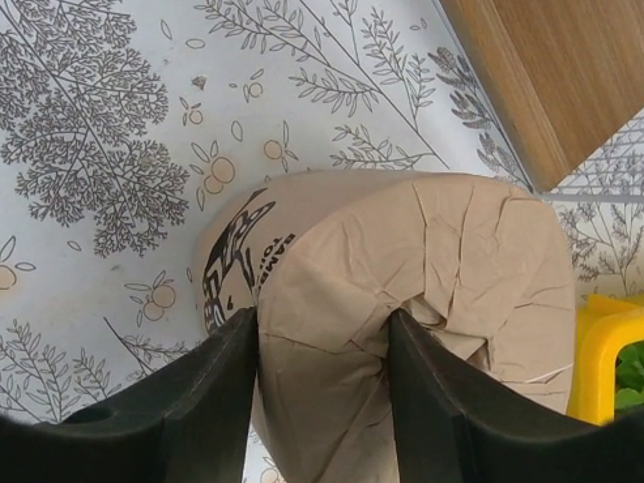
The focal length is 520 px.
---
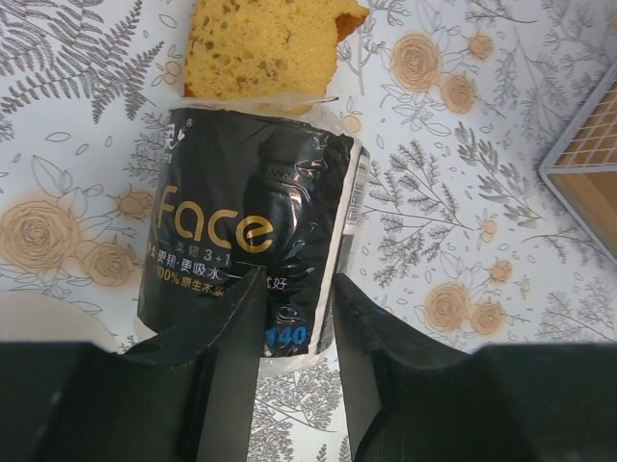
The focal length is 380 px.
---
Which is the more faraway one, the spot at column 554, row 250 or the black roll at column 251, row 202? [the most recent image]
the spot at column 554, row 250
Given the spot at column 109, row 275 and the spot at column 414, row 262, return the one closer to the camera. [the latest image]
the spot at column 109, row 275
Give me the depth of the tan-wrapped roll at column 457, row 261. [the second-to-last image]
about 14 centimeters
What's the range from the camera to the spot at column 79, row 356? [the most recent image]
about 3 centimeters
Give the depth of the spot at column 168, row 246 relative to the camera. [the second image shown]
about 15 centimeters
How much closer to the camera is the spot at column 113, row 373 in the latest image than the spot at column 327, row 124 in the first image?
20 centimeters
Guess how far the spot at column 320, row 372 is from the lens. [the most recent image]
about 27 centimeters
